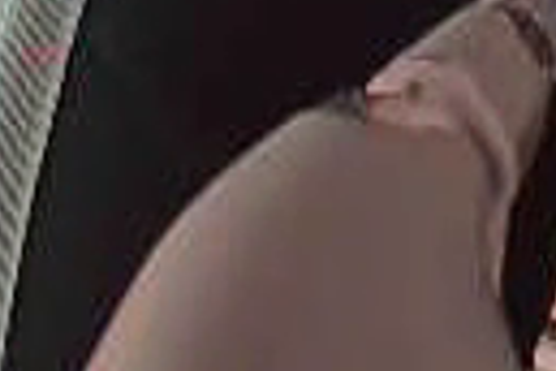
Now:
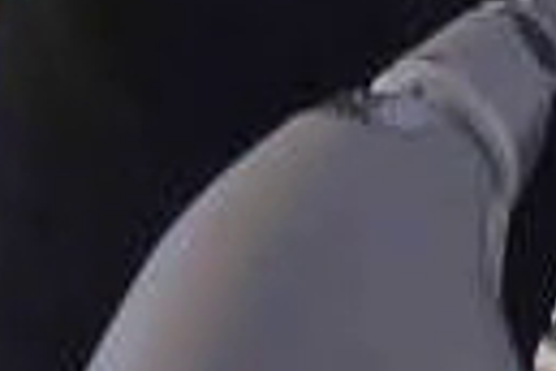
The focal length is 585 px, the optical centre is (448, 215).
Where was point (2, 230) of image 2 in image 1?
[90, 284]
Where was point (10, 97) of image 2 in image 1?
[94, 153]
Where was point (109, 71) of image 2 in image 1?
[195, 126]
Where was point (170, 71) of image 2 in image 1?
[257, 125]
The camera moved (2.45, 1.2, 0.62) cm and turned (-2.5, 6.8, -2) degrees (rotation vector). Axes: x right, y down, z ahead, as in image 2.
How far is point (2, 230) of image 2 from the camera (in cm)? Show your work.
Match in image 1: (90, 284)
Lens distortion: too large to triangulate
Depth by eye ≈ 76.2 cm
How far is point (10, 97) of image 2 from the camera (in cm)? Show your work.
Match in image 1: (94, 153)
Lens distortion: too large to triangulate
Depth by eye ≈ 80.9 cm
